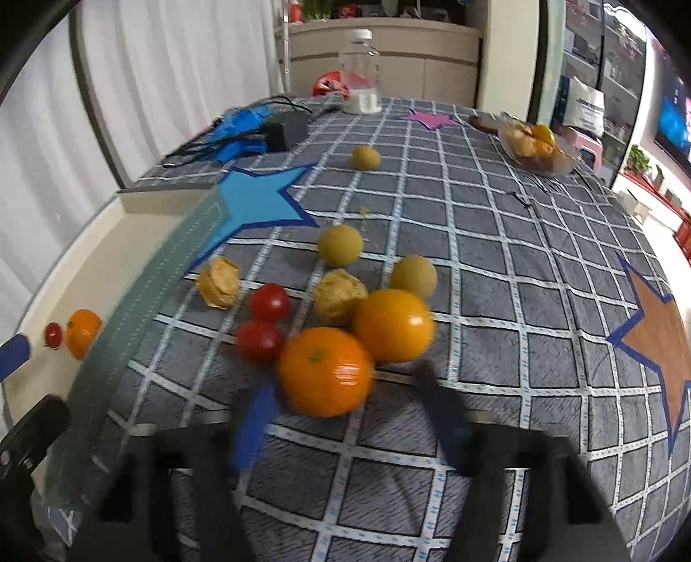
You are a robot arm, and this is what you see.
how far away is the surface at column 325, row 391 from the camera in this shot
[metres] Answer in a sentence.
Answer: The estimated depth of the surface at column 325, row 391 from the camera is 0.10m.
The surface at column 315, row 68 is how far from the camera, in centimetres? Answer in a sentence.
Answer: From the viewpoint of this photo, the surface at column 315, row 68 is 108cm away.
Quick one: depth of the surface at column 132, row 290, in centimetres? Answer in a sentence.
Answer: In camera coordinates, the surface at column 132, row 290 has a depth of 13cm.
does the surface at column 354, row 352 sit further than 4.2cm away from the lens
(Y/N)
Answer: Y
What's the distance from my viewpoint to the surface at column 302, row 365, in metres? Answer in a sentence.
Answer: The camera is separated from the surface at column 302, row 365 by 0.10m.
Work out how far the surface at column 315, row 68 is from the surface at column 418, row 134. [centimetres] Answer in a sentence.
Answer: Between the surface at column 315, row 68 and the surface at column 418, row 134, the distance is 132cm.
